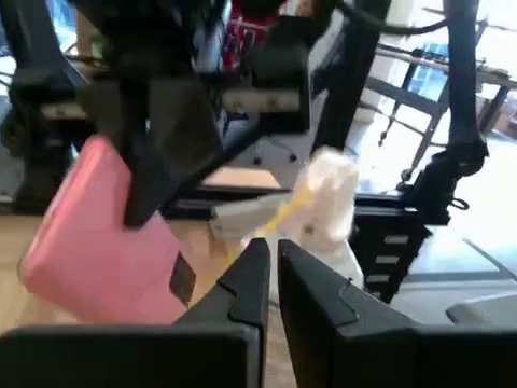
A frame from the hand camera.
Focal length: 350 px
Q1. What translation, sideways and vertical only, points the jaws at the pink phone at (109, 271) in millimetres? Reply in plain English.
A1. Adjust 74 millimetres left and 34 millimetres down.

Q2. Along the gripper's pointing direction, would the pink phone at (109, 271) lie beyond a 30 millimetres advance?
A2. yes

